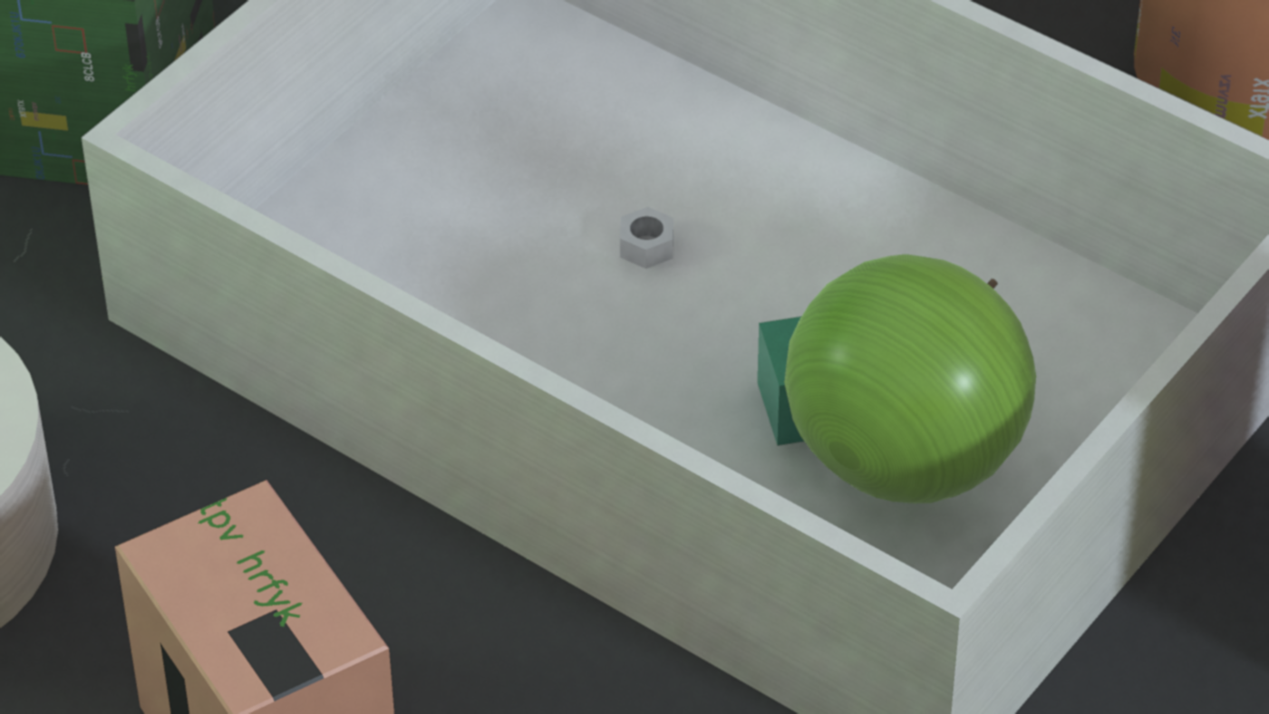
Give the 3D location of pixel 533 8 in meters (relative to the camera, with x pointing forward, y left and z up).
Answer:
(1.248, 0.033, 0.113)

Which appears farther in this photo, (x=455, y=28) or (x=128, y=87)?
(x=455, y=28)

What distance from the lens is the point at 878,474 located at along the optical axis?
1.051 metres

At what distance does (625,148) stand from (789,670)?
0.224m

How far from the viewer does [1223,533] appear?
109.7 cm

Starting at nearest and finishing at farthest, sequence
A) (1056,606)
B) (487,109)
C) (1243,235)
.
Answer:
(1056,606) → (1243,235) → (487,109)

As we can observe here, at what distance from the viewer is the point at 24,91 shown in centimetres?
117.1

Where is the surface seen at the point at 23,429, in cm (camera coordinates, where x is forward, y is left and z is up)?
(106.1, 16.8, -2.0)

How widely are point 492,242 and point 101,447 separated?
5.44 inches

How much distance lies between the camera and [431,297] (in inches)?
45.61

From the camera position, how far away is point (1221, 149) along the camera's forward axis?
110.3 centimetres

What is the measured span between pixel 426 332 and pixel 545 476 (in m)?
0.051

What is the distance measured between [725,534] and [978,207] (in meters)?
0.204

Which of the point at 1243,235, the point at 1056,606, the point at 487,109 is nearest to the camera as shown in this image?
the point at 1056,606

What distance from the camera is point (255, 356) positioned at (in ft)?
3.664

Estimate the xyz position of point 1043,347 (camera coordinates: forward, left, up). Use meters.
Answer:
(1.143, -0.121, 0.003)

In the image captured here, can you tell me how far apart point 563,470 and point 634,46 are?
0.226m

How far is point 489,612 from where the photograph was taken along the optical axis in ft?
3.537

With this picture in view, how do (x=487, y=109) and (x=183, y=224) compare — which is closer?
(x=183, y=224)

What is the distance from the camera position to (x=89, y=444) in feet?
3.682

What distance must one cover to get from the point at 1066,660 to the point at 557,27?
297 mm

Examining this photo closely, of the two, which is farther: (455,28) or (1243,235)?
(455,28)

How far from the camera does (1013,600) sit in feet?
3.308
